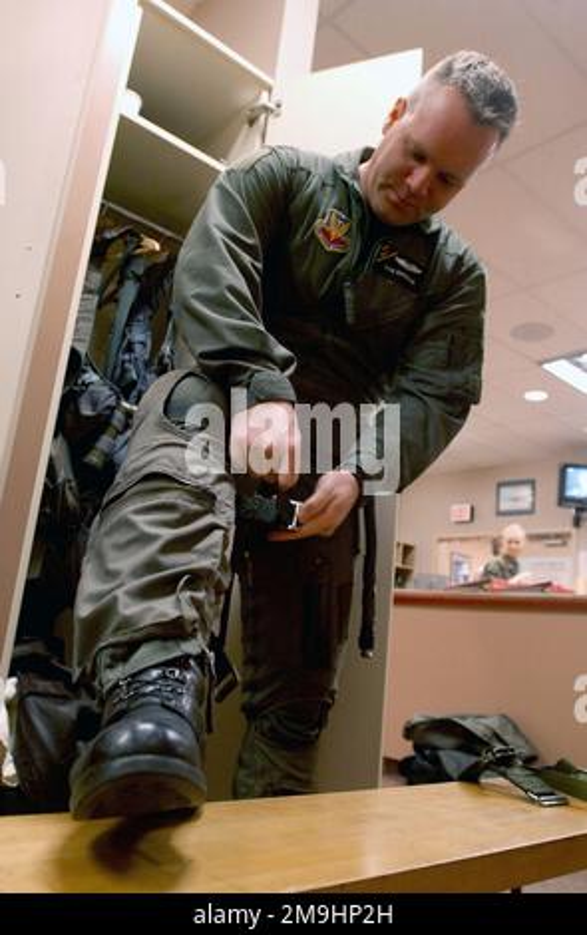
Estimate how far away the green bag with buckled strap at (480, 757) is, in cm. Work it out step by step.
Edges: (399, 771), (567, 799)
Real span ≈ 36.5 cm
Apparent span = sqrt((567 - 399)^2 + (799 - 771)^2) = 170 px
Focal length ≈ 660 px
Distance from the camera = focal length * real span / apparent span = 660 * 36.5 / 170 = 141.7 cm
